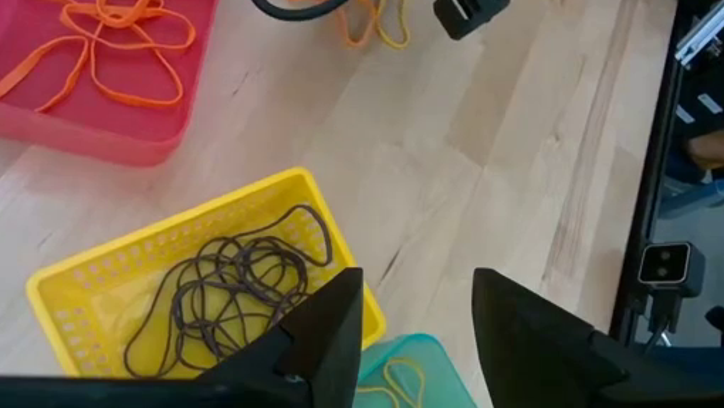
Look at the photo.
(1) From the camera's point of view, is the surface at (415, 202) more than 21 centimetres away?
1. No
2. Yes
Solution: 2.
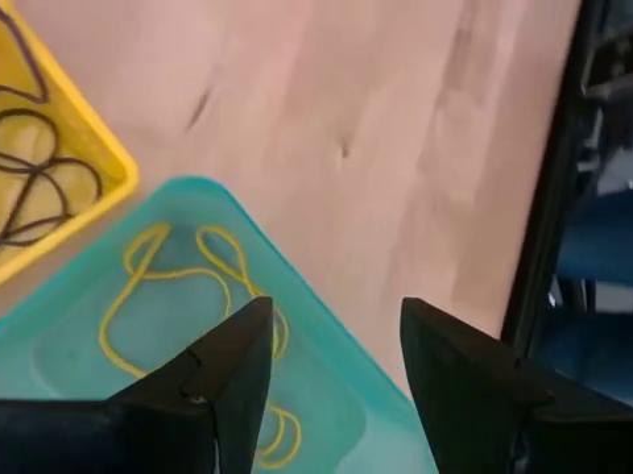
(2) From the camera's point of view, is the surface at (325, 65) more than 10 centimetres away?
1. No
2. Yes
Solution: 2.
